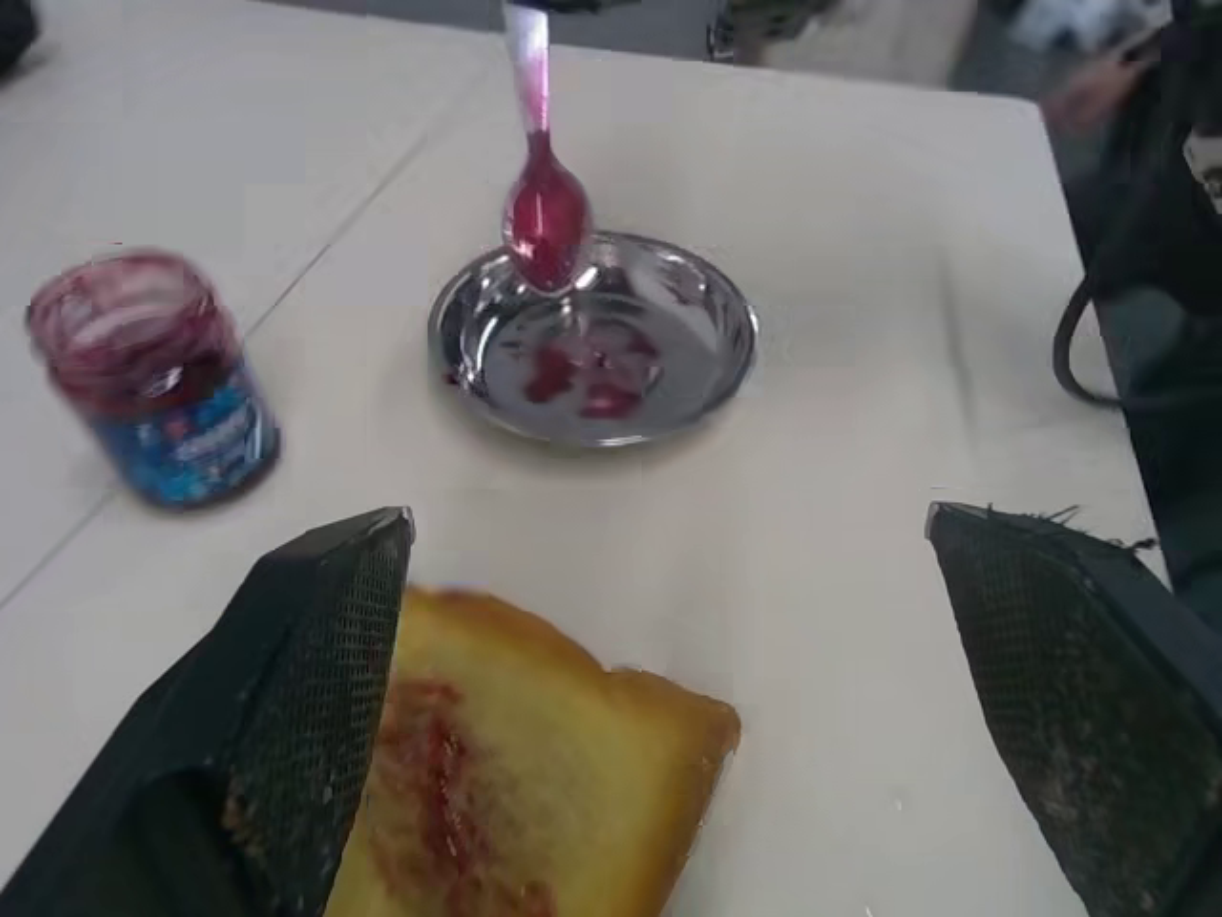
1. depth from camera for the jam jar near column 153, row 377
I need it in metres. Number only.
0.234
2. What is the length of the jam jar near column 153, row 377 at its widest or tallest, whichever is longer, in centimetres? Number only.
8.8
